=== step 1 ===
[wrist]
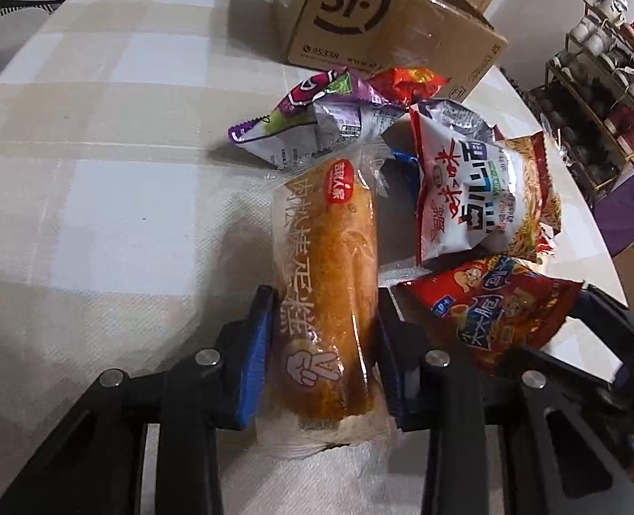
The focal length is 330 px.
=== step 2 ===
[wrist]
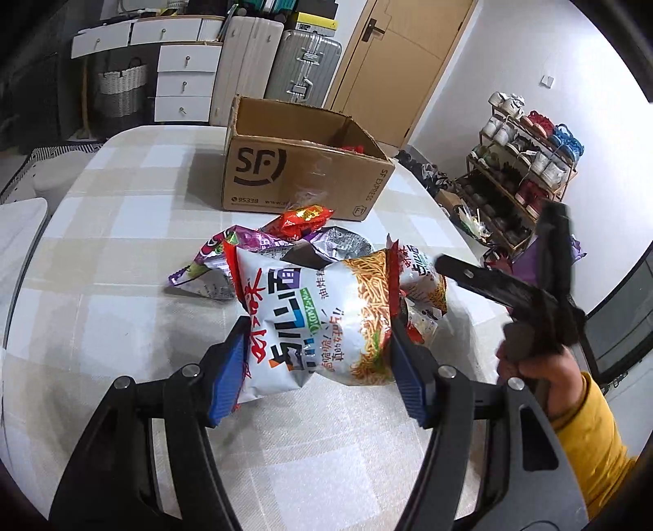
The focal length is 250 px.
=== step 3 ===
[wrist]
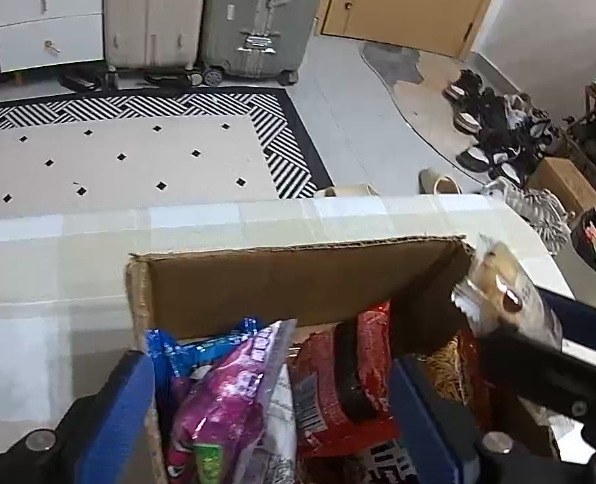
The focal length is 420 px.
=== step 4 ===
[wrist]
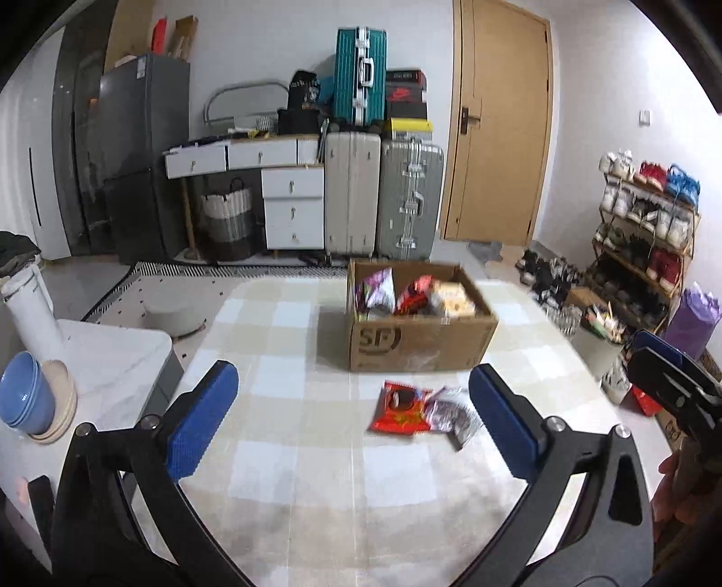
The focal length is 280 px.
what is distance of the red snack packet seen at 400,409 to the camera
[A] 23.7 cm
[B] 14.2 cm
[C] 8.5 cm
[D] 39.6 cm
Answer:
[D] 39.6 cm
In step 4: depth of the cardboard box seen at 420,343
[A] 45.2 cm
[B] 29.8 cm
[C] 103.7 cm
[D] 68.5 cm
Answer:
[A] 45.2 cm
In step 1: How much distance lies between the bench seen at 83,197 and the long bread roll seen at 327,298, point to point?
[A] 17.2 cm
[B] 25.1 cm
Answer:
[A] 17.2 cm
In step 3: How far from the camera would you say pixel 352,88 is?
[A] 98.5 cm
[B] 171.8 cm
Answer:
[B] 171.8 cm
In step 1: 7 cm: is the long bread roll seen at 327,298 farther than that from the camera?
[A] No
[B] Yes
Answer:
[B] Yes
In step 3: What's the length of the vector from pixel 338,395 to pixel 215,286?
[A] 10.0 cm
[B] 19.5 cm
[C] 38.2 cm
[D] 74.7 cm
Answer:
[A] 10.0 cm
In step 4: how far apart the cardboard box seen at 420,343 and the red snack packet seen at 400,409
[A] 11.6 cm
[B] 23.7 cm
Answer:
[A] 11.6 cm
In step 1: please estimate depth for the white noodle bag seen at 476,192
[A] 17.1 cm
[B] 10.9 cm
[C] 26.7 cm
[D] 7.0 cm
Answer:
[A] 17.1 cm
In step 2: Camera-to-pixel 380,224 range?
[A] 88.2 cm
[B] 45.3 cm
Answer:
[B] 45.3 cm
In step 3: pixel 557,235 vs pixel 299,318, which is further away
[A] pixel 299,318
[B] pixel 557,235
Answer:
[B] pixel 557,235
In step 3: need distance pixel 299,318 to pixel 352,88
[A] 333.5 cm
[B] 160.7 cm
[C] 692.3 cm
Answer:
[B] 160.7 cm
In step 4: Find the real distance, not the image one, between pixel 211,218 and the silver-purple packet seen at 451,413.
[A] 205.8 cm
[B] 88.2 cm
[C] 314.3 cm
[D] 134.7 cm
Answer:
[A] 205.8 cm
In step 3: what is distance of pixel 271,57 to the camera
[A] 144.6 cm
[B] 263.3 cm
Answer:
[A] 144.6 cm
